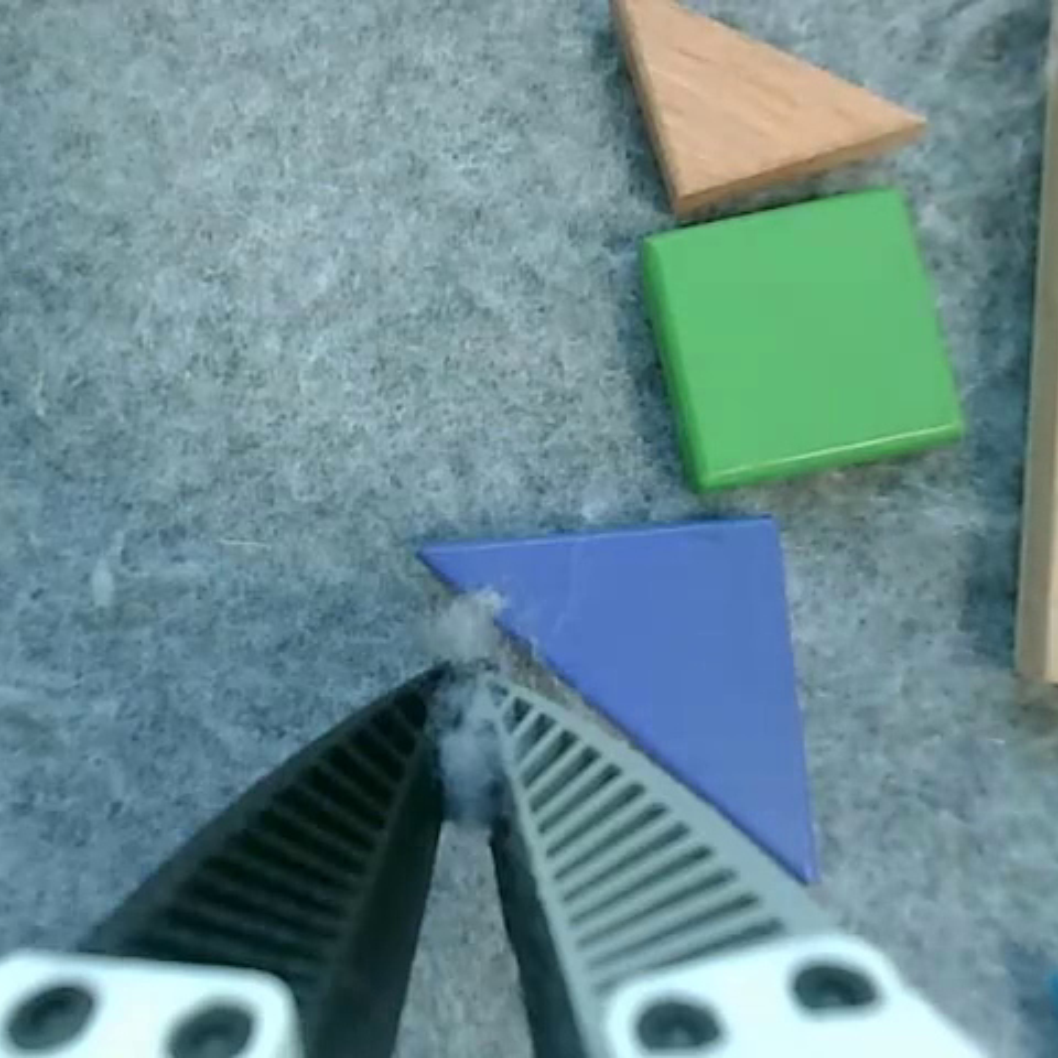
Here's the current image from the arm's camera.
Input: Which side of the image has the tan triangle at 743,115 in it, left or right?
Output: Right.
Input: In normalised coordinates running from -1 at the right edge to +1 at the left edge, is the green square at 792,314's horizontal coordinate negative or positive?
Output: Negative.
